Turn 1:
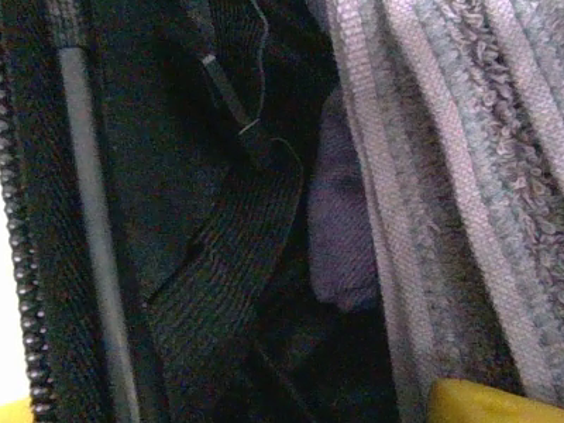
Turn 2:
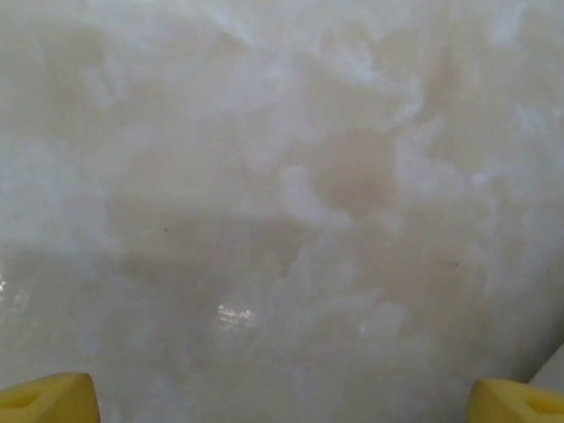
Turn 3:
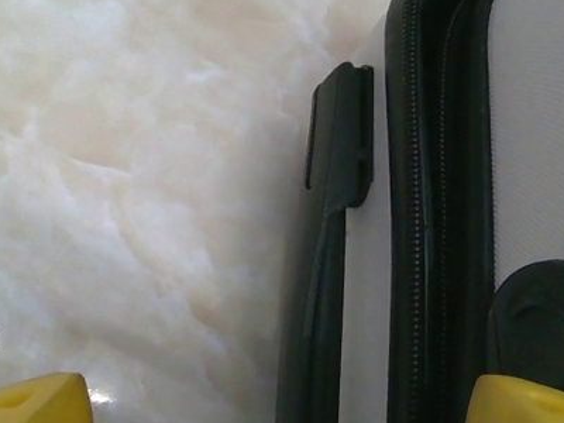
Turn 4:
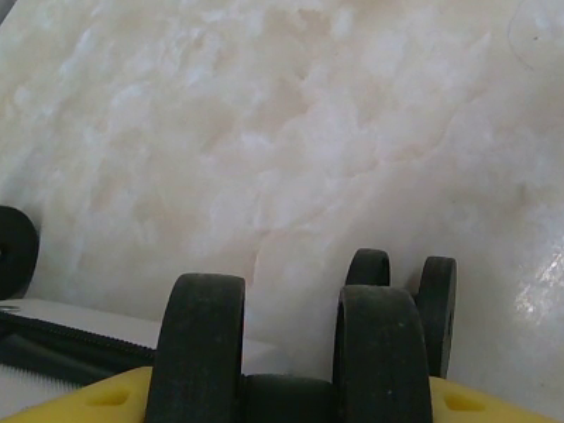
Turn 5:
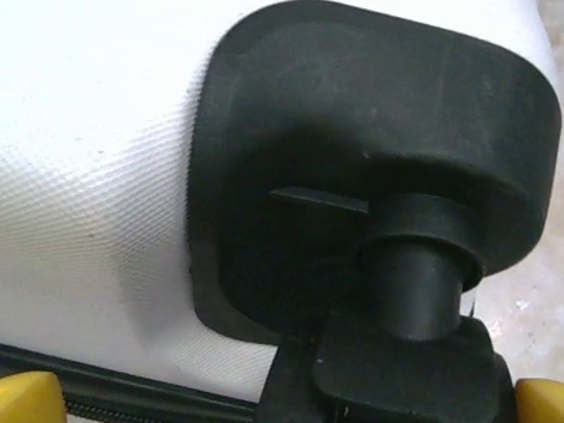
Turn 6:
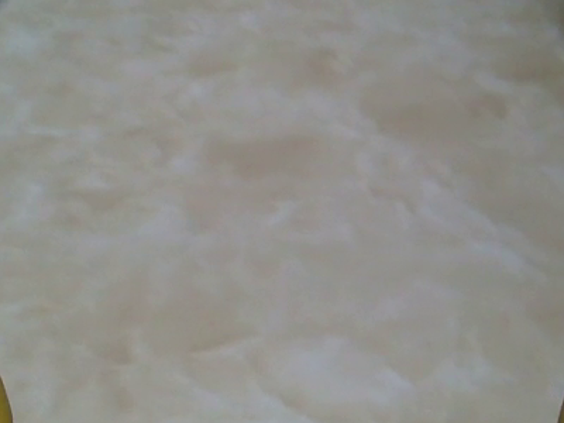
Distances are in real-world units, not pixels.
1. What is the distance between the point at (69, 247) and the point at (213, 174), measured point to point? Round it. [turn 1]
5 cm
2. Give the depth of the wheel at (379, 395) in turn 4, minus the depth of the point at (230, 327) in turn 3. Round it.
-16 cm
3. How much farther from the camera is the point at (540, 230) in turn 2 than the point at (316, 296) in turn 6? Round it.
5 cm
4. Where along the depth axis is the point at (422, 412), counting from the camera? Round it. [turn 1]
10 cm
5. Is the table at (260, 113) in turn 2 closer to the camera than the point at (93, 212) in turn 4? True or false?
true
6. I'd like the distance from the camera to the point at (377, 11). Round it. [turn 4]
29 cm
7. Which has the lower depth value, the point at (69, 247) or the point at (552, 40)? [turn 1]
the point at (69, 247)
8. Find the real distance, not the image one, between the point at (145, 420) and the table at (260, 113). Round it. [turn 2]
12 cm
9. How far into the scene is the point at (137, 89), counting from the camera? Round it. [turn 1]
9 cm
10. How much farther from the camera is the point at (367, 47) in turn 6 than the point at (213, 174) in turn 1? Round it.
20 cm
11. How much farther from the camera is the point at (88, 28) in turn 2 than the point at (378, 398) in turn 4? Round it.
11 cm
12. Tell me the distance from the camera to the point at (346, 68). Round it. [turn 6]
30 cm
